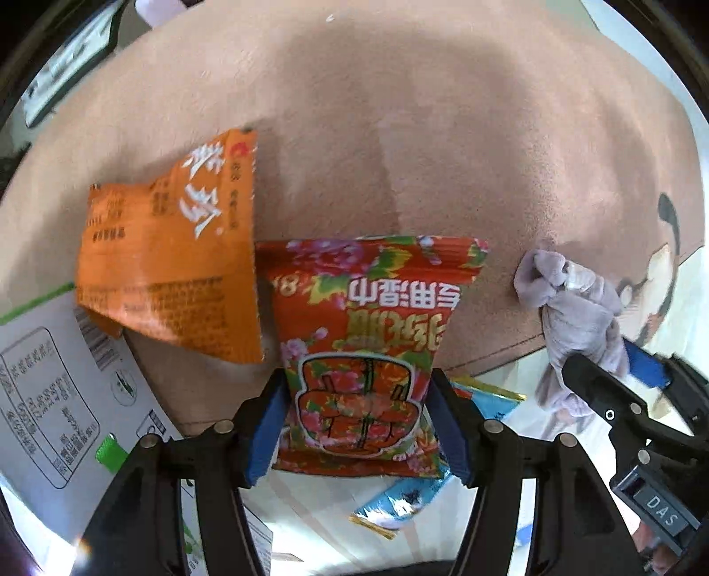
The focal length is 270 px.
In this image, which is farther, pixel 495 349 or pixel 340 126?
pixel 495 349

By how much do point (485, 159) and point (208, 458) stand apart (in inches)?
5.02

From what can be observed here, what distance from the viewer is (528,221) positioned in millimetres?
87

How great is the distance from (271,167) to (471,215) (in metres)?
0.067

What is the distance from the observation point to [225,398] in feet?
0.344

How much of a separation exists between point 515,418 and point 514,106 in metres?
0.157

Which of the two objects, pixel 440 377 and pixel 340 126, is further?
pixel 440 377

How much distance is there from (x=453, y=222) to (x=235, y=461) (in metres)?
0.100

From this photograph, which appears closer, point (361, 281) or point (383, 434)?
point (361, 281)

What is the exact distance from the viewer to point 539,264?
0.094 metres

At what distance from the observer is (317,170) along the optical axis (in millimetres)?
75

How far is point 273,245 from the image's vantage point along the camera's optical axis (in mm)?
81

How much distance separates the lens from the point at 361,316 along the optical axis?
0.082m

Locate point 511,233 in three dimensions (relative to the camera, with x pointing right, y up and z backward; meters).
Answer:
(0.058, 0.025, -0.088)

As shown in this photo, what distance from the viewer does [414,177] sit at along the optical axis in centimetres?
7.8

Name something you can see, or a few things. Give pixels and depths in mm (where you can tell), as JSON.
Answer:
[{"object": "red flowered snack bag", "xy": [367, 336], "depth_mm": 84}, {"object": "cloth", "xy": [571, 310]}, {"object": "pink rug", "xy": [399, 132], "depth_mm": 73}, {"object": "orange snack bag", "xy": [177, 257]}, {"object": "white printed carton", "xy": [58, 390]}]

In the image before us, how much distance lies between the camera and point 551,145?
7.7 cm

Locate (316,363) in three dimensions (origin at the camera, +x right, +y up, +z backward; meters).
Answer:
(-0.013, -0.021, -0.089)
